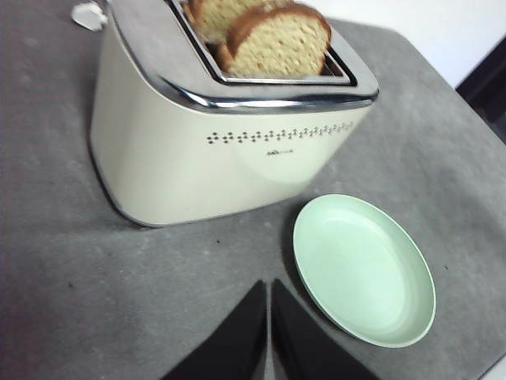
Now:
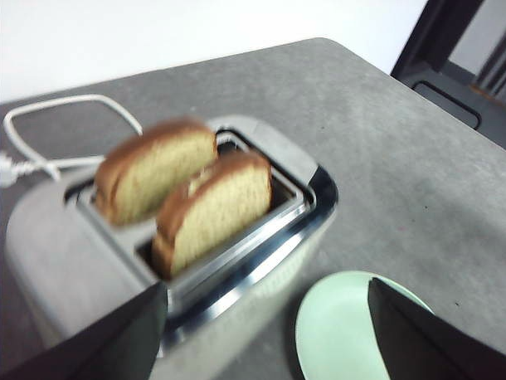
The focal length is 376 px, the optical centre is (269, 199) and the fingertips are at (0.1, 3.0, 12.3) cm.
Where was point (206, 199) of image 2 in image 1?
[274, 27]
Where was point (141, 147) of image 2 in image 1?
out of view
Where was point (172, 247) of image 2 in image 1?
[234, 55]
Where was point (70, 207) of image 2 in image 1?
[164, 1]
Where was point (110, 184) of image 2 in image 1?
out of view
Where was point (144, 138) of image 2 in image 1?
out of view
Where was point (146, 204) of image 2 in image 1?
[220, 28]
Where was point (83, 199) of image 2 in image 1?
[174, 1]
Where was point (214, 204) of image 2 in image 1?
[278, 34]
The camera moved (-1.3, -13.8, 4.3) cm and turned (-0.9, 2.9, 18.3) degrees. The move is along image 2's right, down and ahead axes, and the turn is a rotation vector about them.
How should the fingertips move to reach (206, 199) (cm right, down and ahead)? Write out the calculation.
Match in image 1: (274, 27)
Lens distortion: small
Corrected for the turn = (274, 27) rotated by (0.9, -2.9, -18.3) degrees = (199, 29)
Disparity in y = 29 − 199 = -170 px
Pixels from centre = 29 − 199 = -170 px
Depth = (focal length × move down − pixels from centre × move ahead) ÷ disparity = (376 × (-13.8) − (-170) × 4.3) ÷ (-170) = (-5188.8 − (-731)) ÷ (-170) = -4457.8 ÷ (-170) = 26.2 cm
Right of the camera = (x − centre x) × depth ÷ focal length = (206 − 269) × 26.2 ÷ 376 = -4.4 cm
Down from the camera = (y − centre y) × depth ÷ focal length = (199 − 199) × 26.2 ÷ 376 = 0.0 cm
Offset = (right, down, depth) − fingertips = (-4.4, 0.0, 26.2) − (0.1, 3.0, 12.3) = (-4.5, -3.0, 13.9) cm
Would closing now pinch that exact spot? no
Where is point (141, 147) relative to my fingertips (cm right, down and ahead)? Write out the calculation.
Match in image 1: out of view, so can't triangulate
Estimated depth ≈ 26.2 cm
Right of the camera = (x − centre x) × depth ÷ focal length = (141 − 269) × 26.2 ÷ 376 = -8.9 cm
Down from the camera = (y − centre y) × depth ÷ focal length = (147 − 199) × 26.2 ÷ 376 = -3.6 cm
Offset = (right, down, depth) − fingertips = (-8.9, -3.6, 26.2) − (0.1, 3.0, 12.3) = (-9.0, -6.6, 13.9) cm
Would closing now pinch that exact spot? no
